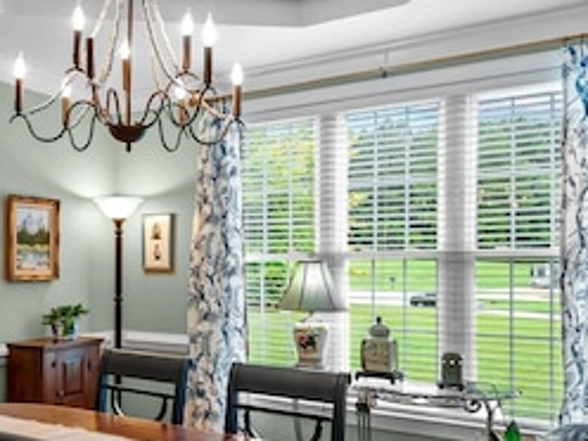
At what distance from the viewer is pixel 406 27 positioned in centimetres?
401

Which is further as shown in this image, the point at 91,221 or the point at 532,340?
the point at 91,221

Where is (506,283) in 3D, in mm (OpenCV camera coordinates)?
(1056, 341, 4115)

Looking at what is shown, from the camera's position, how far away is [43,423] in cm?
253

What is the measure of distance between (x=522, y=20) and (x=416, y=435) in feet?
7.22

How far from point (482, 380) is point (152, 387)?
82.2 inches

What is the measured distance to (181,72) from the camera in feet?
6.93

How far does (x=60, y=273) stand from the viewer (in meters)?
4.76

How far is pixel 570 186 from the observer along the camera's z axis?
12.5 ft

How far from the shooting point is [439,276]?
13.9 ft

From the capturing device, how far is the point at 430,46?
4193 millimetres

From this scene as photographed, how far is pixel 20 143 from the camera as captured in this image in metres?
4.44

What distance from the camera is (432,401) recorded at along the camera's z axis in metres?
3.76

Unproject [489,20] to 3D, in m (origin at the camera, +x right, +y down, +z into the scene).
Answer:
(0.92, -0.99, 4.02)

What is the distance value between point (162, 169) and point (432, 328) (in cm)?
206

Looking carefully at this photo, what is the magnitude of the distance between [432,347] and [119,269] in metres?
2.07

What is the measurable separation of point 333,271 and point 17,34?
2253 mm

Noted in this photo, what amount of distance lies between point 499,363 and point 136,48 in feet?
8.56

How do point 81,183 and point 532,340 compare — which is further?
point 81,183

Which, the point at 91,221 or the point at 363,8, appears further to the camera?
the point at 91,221

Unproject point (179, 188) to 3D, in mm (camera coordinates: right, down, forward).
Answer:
(-797, -216, 4929)
